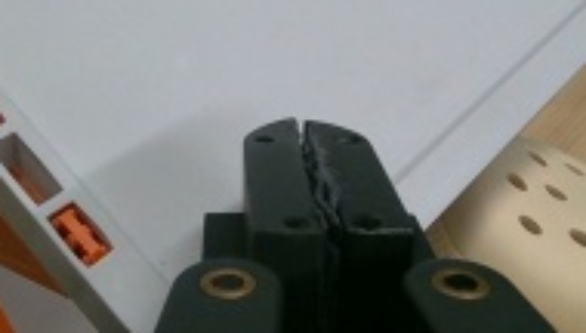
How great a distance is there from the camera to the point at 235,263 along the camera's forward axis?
0.074 m

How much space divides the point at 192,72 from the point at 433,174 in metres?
0.048

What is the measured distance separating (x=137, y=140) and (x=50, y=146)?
0.014m

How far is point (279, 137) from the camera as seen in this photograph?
9.7cm

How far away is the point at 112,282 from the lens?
9.6 centimetres

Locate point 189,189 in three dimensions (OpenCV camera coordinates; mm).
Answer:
(-17, 4, 110)

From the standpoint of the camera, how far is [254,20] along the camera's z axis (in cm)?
13.2

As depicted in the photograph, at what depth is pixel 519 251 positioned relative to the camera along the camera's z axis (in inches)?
10.37

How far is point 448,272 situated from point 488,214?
0.204 metres

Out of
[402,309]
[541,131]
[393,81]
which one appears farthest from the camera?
[541,131]

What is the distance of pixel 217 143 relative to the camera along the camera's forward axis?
4.53 inches

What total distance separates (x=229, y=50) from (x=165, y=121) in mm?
21

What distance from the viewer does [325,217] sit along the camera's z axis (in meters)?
0.086

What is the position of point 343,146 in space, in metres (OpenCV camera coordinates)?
(0.007, -0.003, 0.096)

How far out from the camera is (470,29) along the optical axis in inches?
5.96

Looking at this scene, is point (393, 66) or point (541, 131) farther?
point (541, 131)

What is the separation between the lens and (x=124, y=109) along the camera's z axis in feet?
0.368

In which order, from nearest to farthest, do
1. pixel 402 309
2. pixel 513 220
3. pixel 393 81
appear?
1. pixel 402 309
2. pixel 393 81
3. pixel 513 220

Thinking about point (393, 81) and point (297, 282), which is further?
point (393, 81)

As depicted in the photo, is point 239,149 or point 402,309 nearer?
point 402,309

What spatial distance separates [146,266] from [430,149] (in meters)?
0.060

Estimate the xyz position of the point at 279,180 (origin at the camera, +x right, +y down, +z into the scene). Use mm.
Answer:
(-2, 2, 87)

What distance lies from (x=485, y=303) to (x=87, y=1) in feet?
0.285
